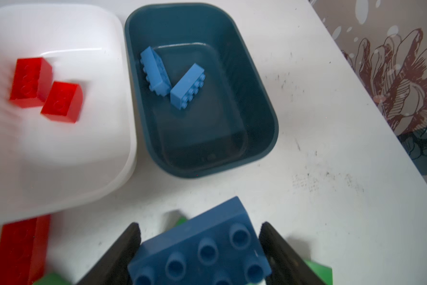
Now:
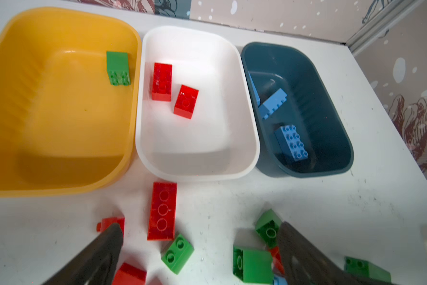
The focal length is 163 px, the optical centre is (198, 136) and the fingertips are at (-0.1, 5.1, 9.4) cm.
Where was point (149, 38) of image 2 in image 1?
out of view
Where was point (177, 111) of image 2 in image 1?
[51, 117]
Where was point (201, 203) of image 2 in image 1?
[91, 228]
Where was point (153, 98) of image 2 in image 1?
[21, 106]
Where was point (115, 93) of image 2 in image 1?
out of view
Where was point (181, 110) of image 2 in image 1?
[52, 115]
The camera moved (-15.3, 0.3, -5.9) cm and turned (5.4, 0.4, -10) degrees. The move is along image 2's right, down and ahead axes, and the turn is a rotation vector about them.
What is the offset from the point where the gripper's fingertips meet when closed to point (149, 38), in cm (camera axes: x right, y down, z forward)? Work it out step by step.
Same point in image 1: out of view, so can't triangulate
Estimated depth ≈ 25.8 cm
Right of the camera ≈ -7.8 cm
Down from the camera ≈ -14.6 cm
Offset = (right, down, depth) - fingertips = (-7.8, -14.6, 25.8) - (-0.1, 5.1, 9.4) = (-7.7, -19.7, 16.4) cm
Would the fingertips close on that exact spot? no
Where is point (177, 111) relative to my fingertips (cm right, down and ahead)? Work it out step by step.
Same point in image 1: (51, 117)
Lens distortion: small
With the camera's turn undone = (51, 117) rotated by (-5.4, -0.4, 10) degrees = (55, 107)
Shift in x = 55 - 177 = -122 px
Pixels from centre = 55 - 198 = -143 px
Depth = (focal length * move right - pixels from centre * move ahead) / shift = (163 * (-15.3) - (-143) * (-5.9)) / (-122) = (-2493.9 - 843.7) / (-122) = -3337.6 / (-122) = 27.4 cm
Right of the camera ≈ -3.6 cm
Down from the camera ≈ -4.0 cm
Offset = (right, down, depth) - fingertips = (-3.6, -4.0, 27.4) - (-0.1, 5.1, 9.4) = (-3.5, -9.1, 18.0) cm
Would the fingertips close on that exact spot? no
